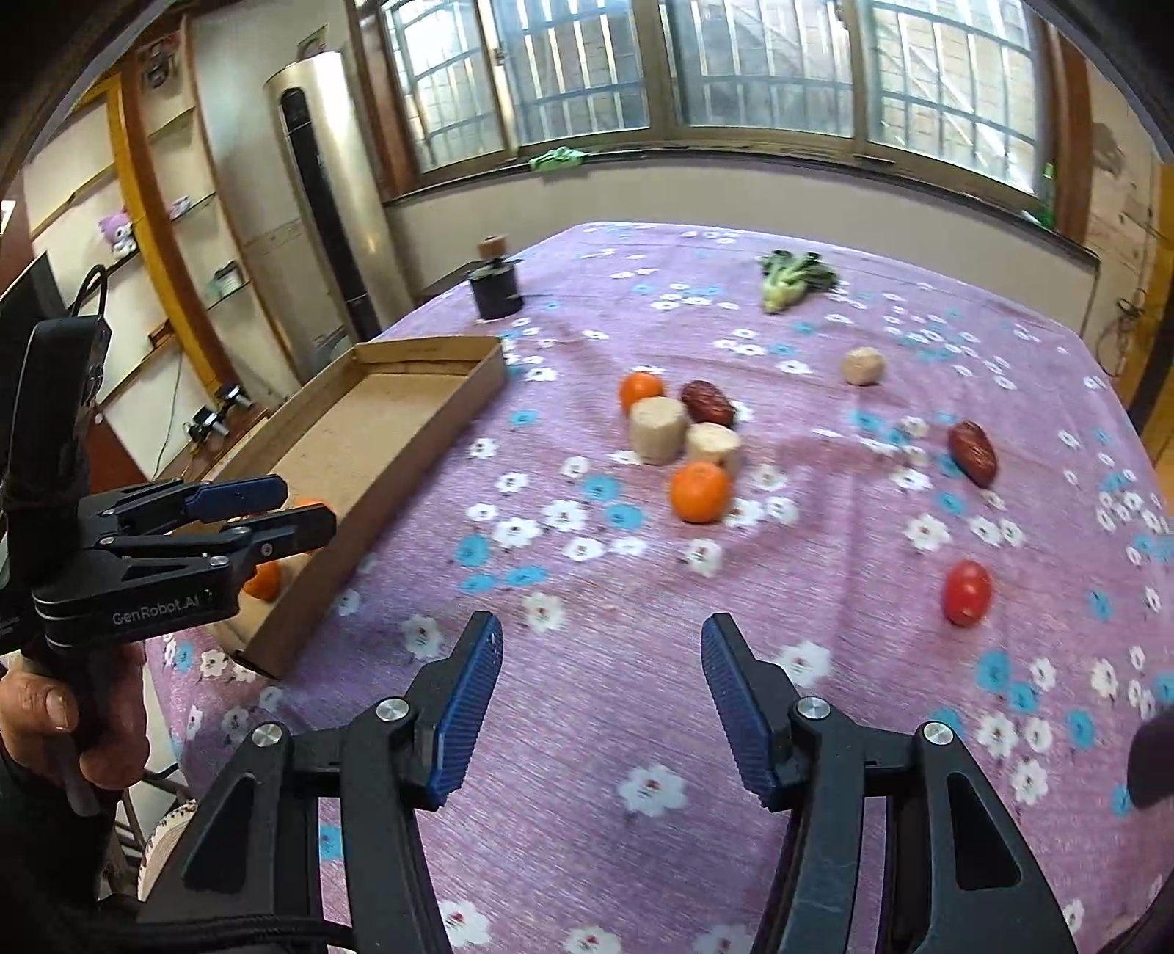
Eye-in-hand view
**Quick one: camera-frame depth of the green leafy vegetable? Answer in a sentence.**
The depth is 40.7 cm.

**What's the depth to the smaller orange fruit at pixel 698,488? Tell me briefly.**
23.0 cm from the camera.

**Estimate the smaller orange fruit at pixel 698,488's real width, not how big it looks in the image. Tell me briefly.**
3.3 cm

